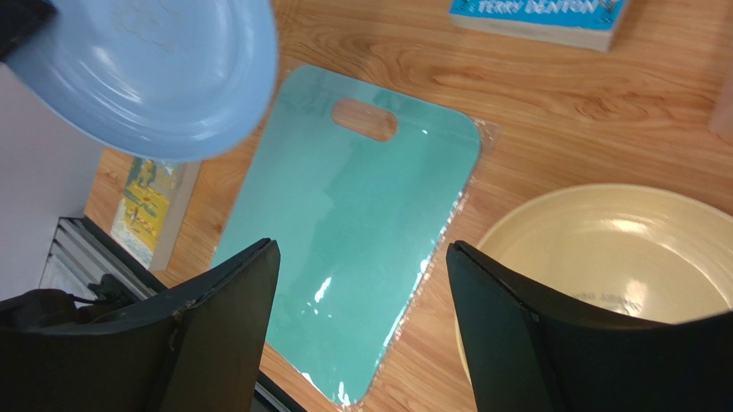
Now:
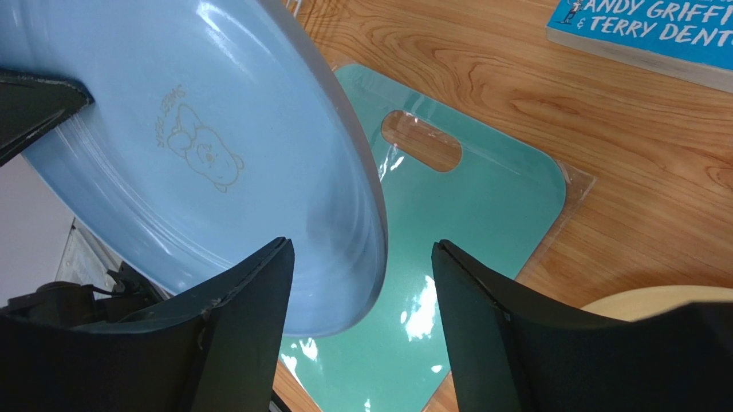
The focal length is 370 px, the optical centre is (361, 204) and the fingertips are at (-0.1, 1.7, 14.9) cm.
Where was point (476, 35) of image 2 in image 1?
[399, 29]
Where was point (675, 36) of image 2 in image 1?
[536, 10]
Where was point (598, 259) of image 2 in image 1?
[510, 189]
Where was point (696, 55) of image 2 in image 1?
[550, 21]
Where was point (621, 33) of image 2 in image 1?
[500, 12]
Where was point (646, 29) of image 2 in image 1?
[517, 7]
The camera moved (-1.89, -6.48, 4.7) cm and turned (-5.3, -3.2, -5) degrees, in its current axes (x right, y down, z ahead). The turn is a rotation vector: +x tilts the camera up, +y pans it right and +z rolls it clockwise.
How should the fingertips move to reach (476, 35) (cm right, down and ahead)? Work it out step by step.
Match in image 1: (399, 29)
Lens distortion: small
Corrected for the turn = (399, 29) rotated by (5.3, 3.2, 5) degrees = (440, -11)
Parallax in y = -11 - 35 = -46 px
Pixels from centre = -11 - 204 = -215 px
Depth = (focal length × move down - pixels from centre × move ahead) / parallax = (370 × (-6.48) - (-215) × 4.7) / (-46) = (-2397.6 - (-1010.5)) / (-46) = -1387.1 / (-46) = 30.2 cm
Right of the camera ≈ 9.4 cm
Down from the camera ≈ -14.0 cm
Offset = (right, down, depth) - fingertips = (9.4, -14.0, 30.2) - (-0.1, 1.7, 14.9) = (9.5, -15.7, 15.3) cm
Between the fingers? no
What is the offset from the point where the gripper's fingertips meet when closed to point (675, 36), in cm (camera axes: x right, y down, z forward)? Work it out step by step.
Match in image 1: (536, 10)
Lens distortion: small
Corrected for the turn = (536, 10) rotated by (5.3, 3.2, 5) degrees = (592, -24)
Parallax in x = 592 - 675 = -83 px
Pixels from centre = 592 - 361 = 231 px
Depth = (focal length × move right - pixels from centre × move ahead) / parallax = (370 × (-1.89) - 231 × 4.7) / (-83) = (-699.3 - 1085.7) / (-83) = -1785 / (-83) = 21.5 cm
Right of the camera ≈ 18.4 cm
Down from the camera ≈ -9.9 cm
Offset = (right, down, depth) - fingertips = (18.4, -9.9, 21.5) - (-0.1, 1.7, 14.9) = (18.5, -11.6, 6.6) cm
Between the fingers? no
